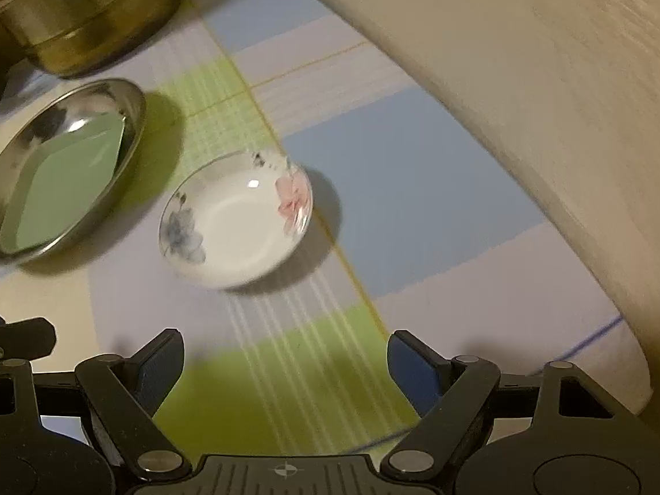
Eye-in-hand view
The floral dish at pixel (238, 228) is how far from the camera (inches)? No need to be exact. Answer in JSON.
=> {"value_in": 11}
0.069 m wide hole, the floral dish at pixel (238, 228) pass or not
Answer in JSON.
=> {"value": false}
